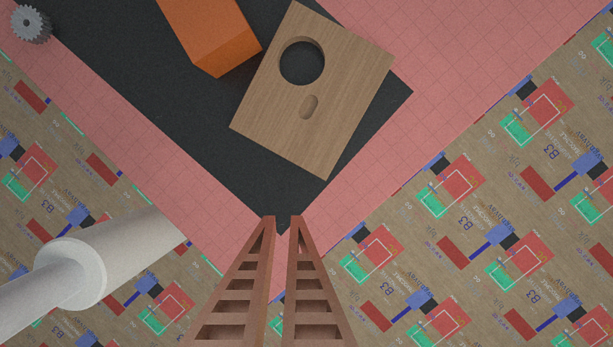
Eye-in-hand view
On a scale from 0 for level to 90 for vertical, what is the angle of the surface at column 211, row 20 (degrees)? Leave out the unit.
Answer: 0
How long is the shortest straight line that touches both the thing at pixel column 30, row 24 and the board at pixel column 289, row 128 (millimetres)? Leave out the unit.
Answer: 227
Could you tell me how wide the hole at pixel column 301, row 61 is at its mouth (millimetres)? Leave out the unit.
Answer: 49
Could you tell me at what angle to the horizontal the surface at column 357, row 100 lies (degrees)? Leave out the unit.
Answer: 0
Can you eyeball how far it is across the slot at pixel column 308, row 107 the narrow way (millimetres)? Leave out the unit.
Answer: 15
